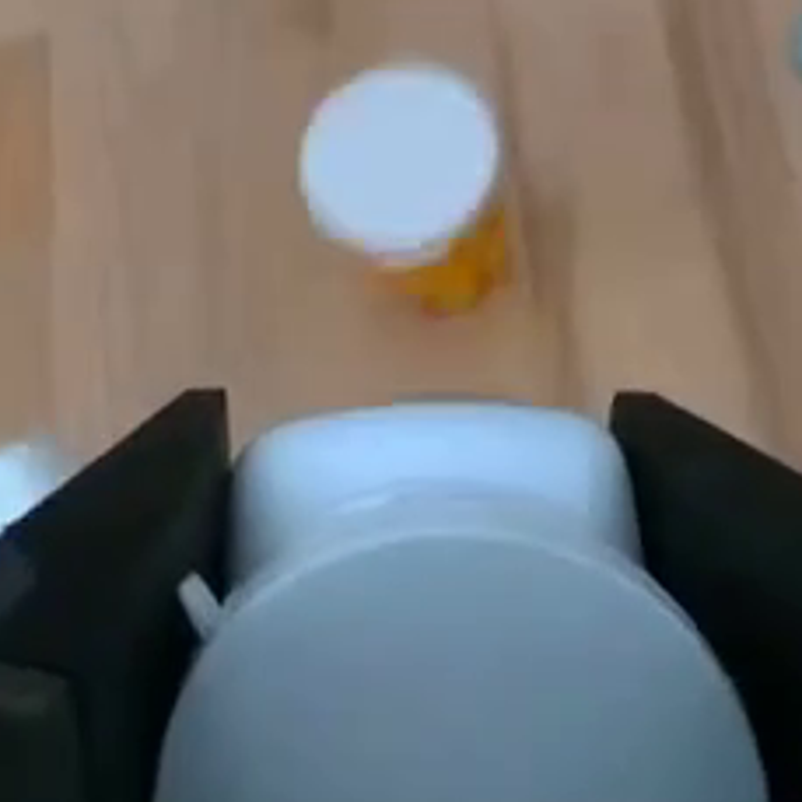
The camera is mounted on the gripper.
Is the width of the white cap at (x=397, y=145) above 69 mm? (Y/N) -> N
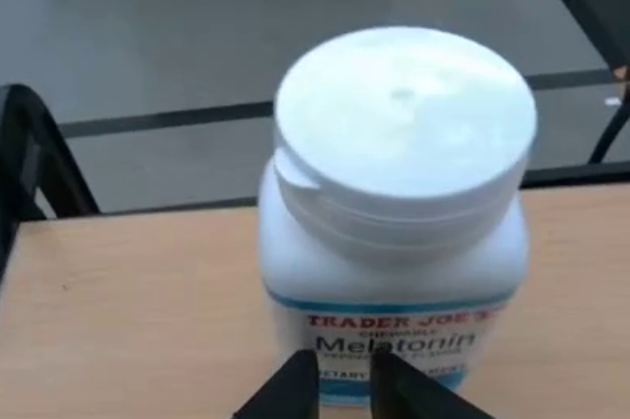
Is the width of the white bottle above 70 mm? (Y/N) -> N
